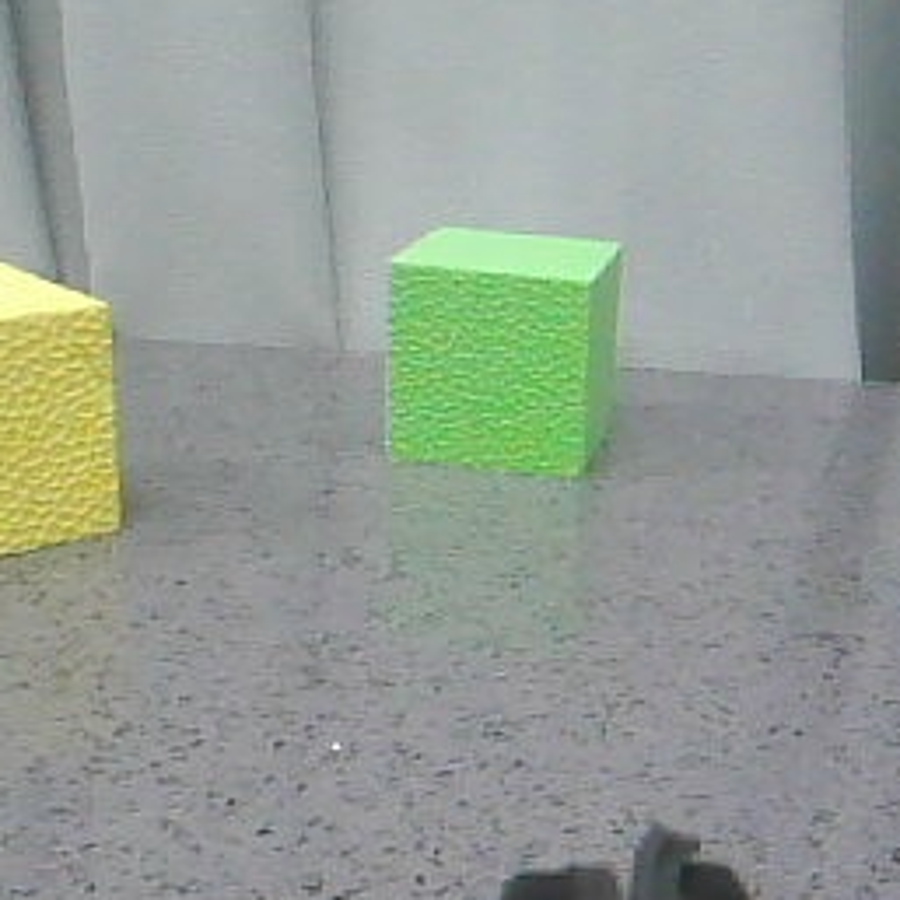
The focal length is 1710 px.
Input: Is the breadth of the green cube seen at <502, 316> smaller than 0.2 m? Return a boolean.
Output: true
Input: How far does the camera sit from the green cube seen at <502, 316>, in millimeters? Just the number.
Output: 497
